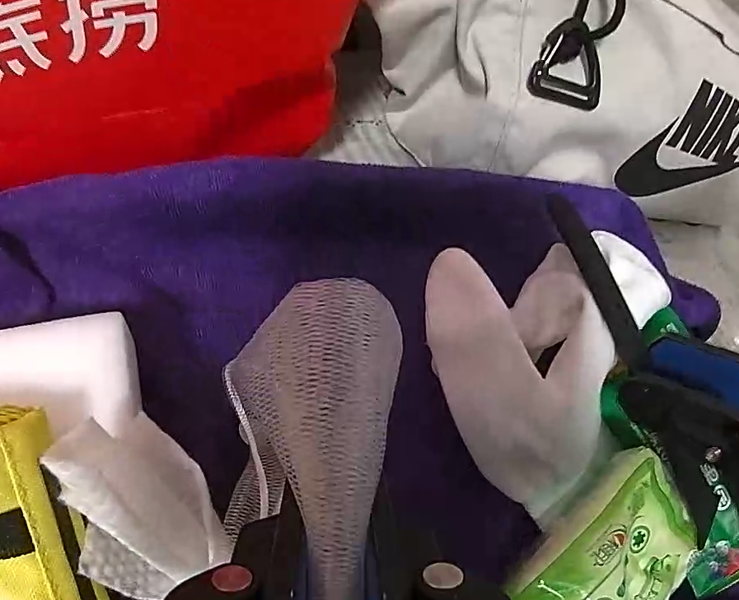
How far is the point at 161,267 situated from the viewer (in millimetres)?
170

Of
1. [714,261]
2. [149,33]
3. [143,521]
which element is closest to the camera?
[143,521]

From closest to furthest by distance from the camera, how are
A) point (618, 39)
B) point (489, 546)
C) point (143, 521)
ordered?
1. point (143, 521)
2. point (489, 546)
3. point (618, 39)

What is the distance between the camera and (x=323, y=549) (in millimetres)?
90

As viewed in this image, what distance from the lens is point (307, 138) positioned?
0.196 metres

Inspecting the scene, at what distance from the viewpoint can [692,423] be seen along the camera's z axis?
0.125 m

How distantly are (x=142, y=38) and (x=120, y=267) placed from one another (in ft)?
0.265

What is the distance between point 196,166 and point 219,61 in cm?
3.9

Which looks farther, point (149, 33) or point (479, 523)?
point (479, 523)

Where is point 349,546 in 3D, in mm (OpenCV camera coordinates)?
(-3, 48, 90)

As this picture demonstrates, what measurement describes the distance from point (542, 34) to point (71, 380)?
0.208 meters

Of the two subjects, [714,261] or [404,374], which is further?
[714,261]

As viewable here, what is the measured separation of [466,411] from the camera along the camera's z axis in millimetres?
149

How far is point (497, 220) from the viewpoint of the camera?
0.205 meters

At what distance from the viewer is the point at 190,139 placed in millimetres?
167

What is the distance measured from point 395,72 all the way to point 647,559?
221 mm

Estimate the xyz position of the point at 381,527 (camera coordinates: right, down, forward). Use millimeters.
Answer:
(3, 43, 90)

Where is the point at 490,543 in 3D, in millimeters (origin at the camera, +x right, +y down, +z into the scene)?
(43, 83, 157)

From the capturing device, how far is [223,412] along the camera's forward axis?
155mm

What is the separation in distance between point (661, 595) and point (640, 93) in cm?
20.3

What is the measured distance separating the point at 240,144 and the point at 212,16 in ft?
0.193

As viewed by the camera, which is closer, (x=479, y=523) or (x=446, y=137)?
(x=479, y=523)

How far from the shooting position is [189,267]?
0.174 m
